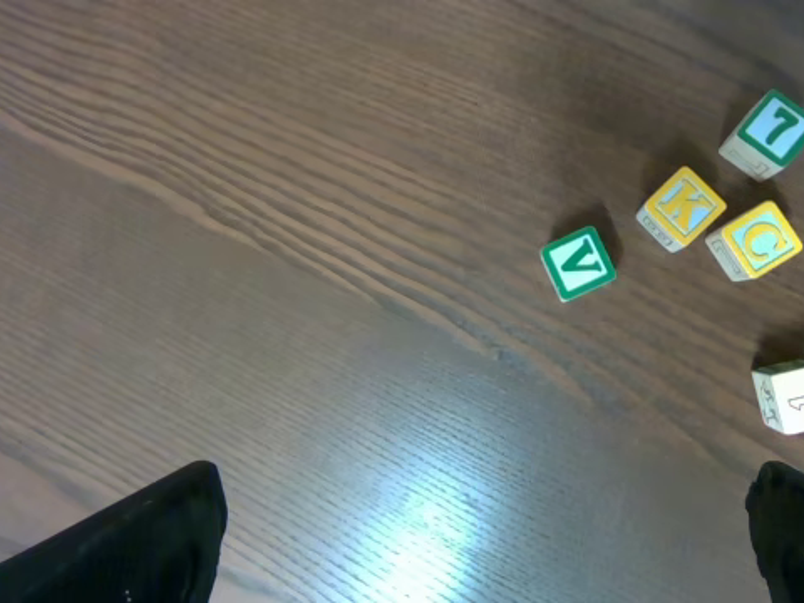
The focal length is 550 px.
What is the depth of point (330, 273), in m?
0.328
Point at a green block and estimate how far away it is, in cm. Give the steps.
Pixel: (575, 258)
Endpoints: (549, 277), (606, 251)
Size in pixels = √((606 - 549)² + (277 - 251)²) = 63 px
True size ≈ 3.1 cm
Depth = focal length × true size / size in pixels = 550 × 3.1 / 63 = 27.1 cm
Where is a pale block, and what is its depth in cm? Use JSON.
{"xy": [799, 396], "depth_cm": 26.4}
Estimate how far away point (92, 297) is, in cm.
34.7
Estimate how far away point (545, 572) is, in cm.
30.7
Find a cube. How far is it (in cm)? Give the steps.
Pixel: (773, 133)
Endpoints: (744, 120), (796, 157)
Size in pixels = √((796 - 744)² + (157 - 120)²) = 64 px
True size ≈ 3.1 cm
Depth = focal length × true size / size in pixels = 550 × 3.1 / 64 = 26.6 cm
